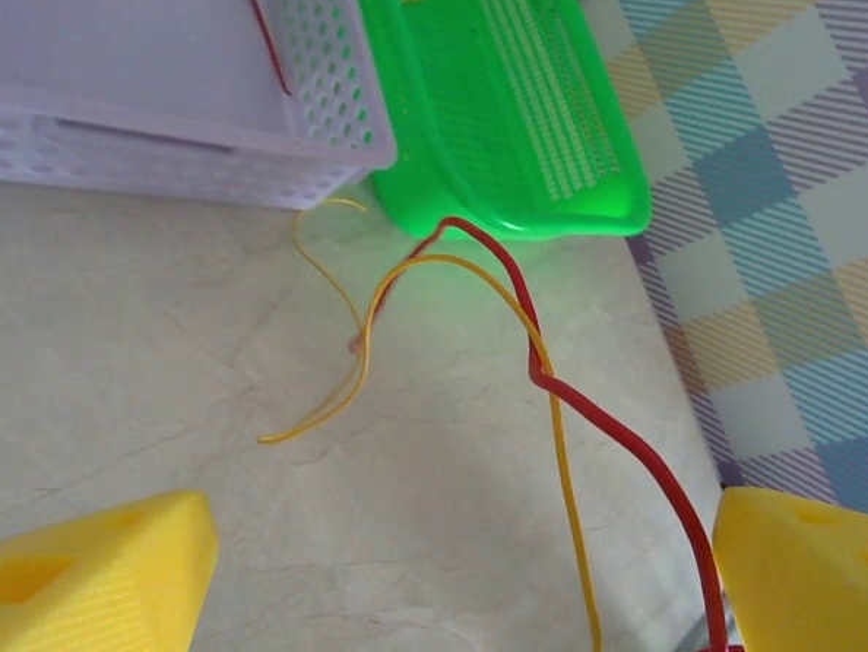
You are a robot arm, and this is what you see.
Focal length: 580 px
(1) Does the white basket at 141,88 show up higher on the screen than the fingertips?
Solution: Yes
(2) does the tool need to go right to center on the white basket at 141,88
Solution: No
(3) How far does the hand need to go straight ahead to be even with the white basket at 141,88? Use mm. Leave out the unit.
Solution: 270
